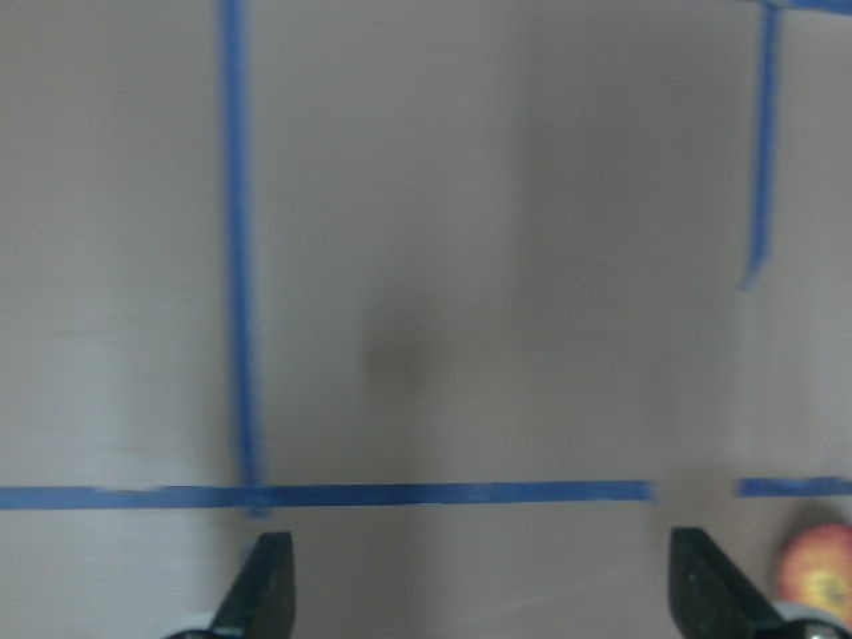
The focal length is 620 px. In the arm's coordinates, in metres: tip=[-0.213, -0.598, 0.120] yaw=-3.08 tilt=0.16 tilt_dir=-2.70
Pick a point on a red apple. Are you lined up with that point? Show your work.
Red apple: at (815, 569)
Spot straight below the gripper: (417, 429)
Offset right in the image ~ 0.206 m
Offset up in the image ~ -0.083 m
Image right, in the arm's axes = (cos(yaw), sin(yaw)) = (cos(-3.08), sin(-3.08)) = (-0.998, -0.062)
Image up, in the arm's axes = (-sin(yaw), cos(yaw)) = (0.062, -0.998)
Move = offset right * image right + offset up * image up = 0.206 * (-0.998, -0.062) + (-0.083) * (0.062, -0.998) = (-0.211, 0.070) m
New position = tip + move = (-0.213, -0.598) + (-0.211, 0.070) = (-0.424, -0.528) m
Distance to move = sqrt((-0.211)**2 + 0.070**2) = 0.222 m
Lined up (within 0.02 m)? 0.222 >= 0.02, so no
